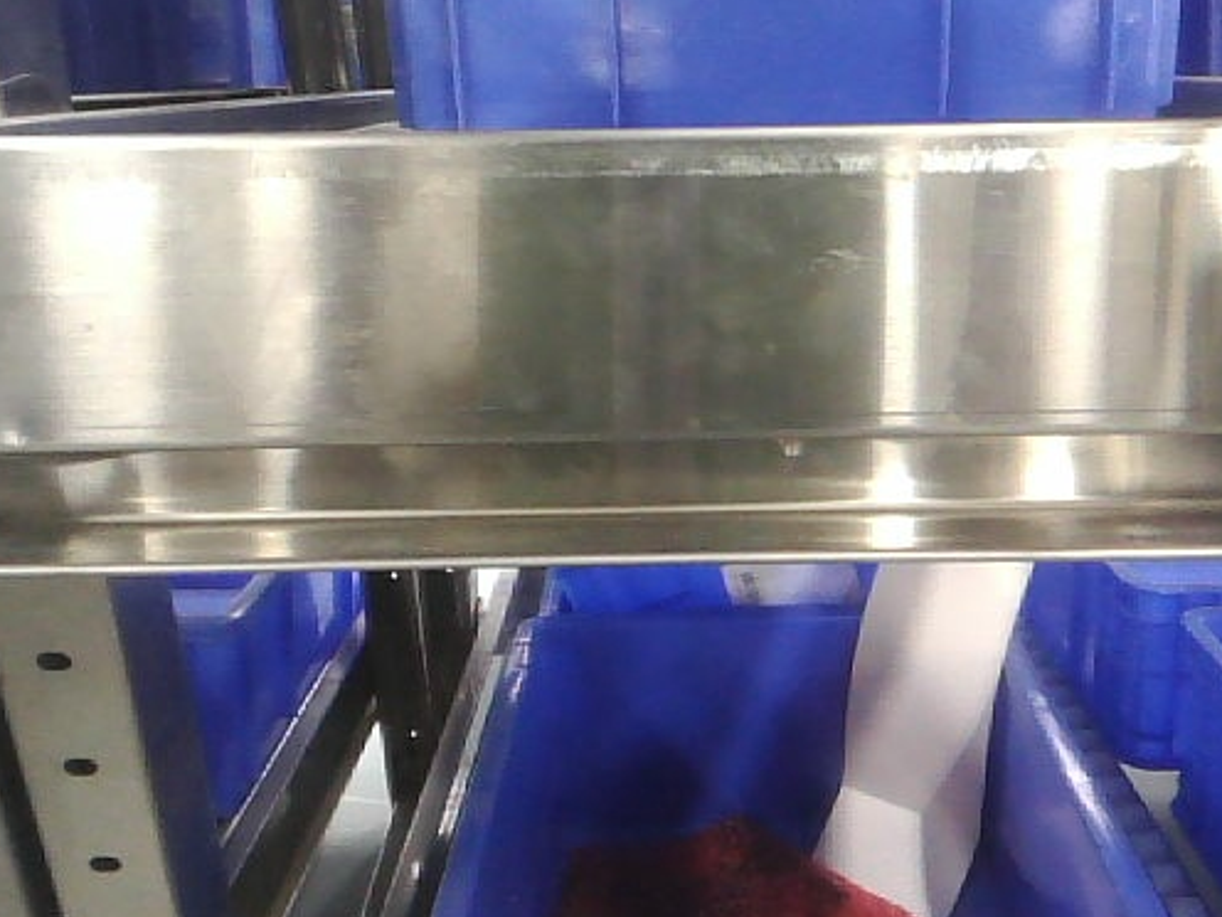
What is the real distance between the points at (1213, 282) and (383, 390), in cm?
18.4
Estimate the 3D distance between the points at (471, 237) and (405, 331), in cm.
2.6
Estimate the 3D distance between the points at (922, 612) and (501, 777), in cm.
31.8
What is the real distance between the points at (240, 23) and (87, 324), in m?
0.868
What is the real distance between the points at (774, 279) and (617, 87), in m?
0.277
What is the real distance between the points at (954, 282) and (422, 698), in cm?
110.6
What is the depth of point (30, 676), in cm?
45.5
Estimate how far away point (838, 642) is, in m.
0.874
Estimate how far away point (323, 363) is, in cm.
26.9
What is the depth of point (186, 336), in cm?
26.7
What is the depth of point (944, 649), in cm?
83.5
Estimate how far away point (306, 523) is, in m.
0.308
